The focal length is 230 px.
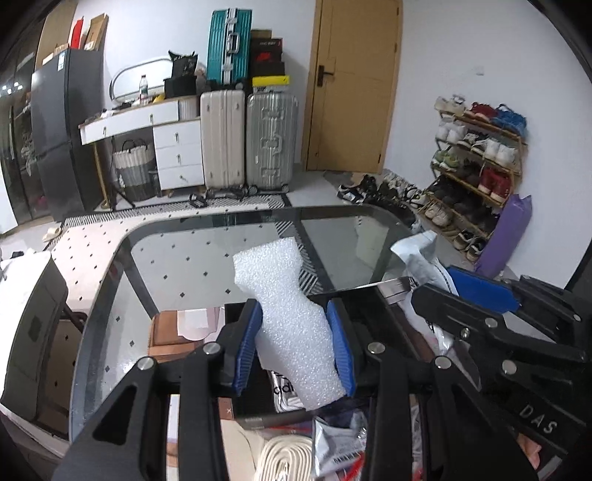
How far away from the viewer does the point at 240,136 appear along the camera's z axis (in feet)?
4.500

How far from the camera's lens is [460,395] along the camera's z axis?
0.046 meters

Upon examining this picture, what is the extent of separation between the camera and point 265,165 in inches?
60.19

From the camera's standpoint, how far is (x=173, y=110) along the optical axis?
44.74 inches

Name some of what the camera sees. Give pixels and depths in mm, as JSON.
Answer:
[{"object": "shoe rack", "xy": [477, 163], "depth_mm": 1066}, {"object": "black bin", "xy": [370, 296], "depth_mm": 258}, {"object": "white cabinet", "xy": [163, 148], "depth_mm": 1280}, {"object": "door", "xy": [352, 85], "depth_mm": 1702}, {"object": "packet", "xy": [422, 259], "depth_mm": 104}, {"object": "brown notebook", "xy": [174, 333], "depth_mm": 252}]

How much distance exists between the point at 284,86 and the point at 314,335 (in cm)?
168.4

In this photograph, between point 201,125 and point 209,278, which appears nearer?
point 209,278

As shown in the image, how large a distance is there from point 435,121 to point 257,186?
1614 millimetres

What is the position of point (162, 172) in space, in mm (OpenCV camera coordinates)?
(-955, -528, 1385)

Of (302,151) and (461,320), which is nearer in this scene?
(461,320)

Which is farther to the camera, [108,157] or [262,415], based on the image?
[108,157]

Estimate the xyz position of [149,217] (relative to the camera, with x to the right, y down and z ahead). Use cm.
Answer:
(-99.3, -19.6, 131.8)

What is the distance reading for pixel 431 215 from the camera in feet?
5.005

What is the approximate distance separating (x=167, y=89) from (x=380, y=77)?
6.237 feet

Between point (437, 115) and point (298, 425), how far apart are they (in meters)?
2.159

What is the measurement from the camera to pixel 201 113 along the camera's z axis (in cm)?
120.6

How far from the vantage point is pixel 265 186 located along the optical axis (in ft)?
5.332

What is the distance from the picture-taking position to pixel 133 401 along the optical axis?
45 mm
